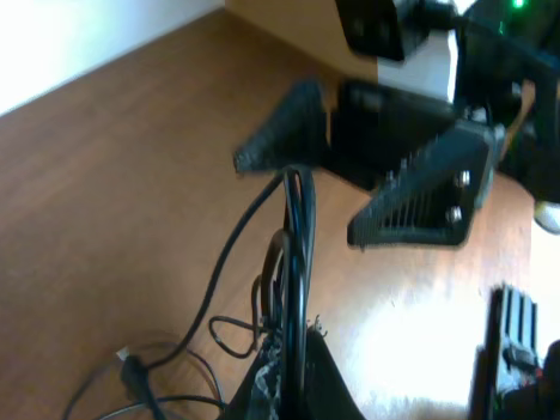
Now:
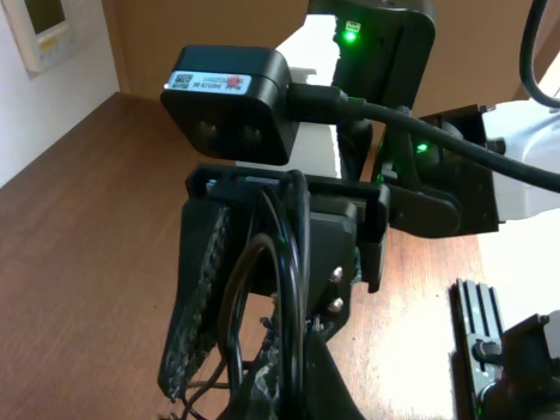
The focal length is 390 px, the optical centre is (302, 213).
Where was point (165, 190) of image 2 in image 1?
[250, 113]
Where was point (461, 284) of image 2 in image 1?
[506, 290]
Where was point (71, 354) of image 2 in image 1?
[140, 233]
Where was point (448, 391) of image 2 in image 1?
[468, 380]
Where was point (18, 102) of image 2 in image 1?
out of view
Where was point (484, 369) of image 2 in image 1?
[509, 371]
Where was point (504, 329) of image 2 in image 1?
[537, 344]
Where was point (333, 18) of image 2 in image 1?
out of view
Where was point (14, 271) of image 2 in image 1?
[104, 143]
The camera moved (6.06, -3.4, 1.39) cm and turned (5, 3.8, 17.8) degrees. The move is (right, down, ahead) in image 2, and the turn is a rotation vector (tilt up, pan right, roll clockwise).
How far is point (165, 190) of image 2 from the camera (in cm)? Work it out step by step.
Match in image 1: (250, 113)
Lens distortion: small
With the camera's turn undone = (250, 113) rotated by (-5, -3.8, -17.8) degrees = (202, 171)
Shift in x = 202 - 165 = 37 px
Pixels from centre = 202 - 302 = -100 px
Depth = (focal length · move right - pixels from centre · move ahead) / shift = (390 · 6.06 - (-100) · 1.39) / 37 = (2363.4 - (-139)) / 37 = 2502.4 / 37 = 67.6 cm
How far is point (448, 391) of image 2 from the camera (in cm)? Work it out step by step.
Match in image 1: (468, 380)
Lens distortion: small
With the camera's turn undone = (468, 380) rotated by (-5, -3.8, -17.8) degrees = (492, 359)
Shift in x = 492 - 448 = 44 px
Pixels from centre = 492 - 302 = 190 px
Depth = (focal length · move right - pixels from centre · move ahead) / shift = (390 · 6.06 - 190 · 1.39) / 44 = (2363.4 - 264.1) / 44 = 2099.3 / 44 = 47.7 cm
